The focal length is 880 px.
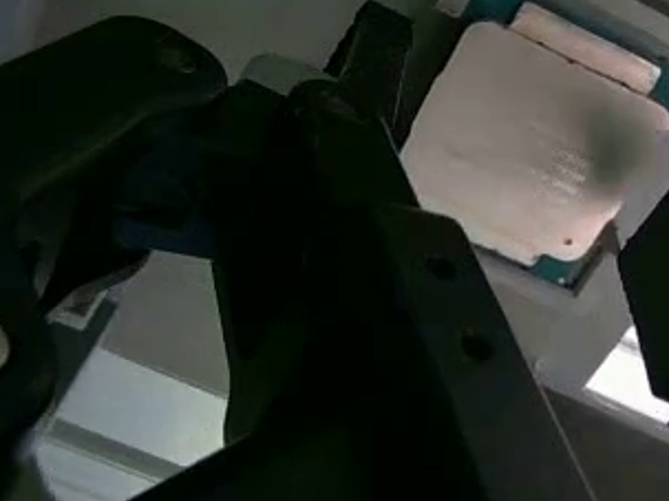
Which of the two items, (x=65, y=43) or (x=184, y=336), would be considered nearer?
(x=65, y=43)

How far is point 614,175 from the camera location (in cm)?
16.0

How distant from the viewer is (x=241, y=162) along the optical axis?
107mm

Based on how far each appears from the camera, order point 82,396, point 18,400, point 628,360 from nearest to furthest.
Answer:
point 18,400 → point 628,360 → point 82,396

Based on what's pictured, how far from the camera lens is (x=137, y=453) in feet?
0.833

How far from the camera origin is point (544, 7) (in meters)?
0.147

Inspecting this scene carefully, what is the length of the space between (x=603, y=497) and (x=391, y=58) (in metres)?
0.076

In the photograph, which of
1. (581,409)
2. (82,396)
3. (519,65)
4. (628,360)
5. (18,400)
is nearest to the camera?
(18,400)

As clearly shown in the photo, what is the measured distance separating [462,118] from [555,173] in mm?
21

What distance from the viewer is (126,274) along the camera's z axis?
11.0 cm

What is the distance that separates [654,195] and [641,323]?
45 millimetres

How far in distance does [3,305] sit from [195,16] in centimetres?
11.2

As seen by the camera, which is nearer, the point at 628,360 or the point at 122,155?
the point at 122,155

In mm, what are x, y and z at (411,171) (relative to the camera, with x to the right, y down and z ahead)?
(15, -15, 167)

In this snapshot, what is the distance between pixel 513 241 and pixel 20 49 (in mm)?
104

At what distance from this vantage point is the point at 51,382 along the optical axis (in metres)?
0.069

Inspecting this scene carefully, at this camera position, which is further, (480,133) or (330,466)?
(480,133)

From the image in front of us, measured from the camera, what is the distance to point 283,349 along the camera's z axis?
101mm

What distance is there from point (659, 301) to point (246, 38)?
9.3 centimetres

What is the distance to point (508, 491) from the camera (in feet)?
0.218

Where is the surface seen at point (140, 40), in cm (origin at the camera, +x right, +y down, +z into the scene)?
(-2.3, -2.6, 11.0)

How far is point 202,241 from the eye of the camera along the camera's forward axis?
0.111 m

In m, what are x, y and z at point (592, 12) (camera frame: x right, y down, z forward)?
(0.045, -0.042, 0.147)
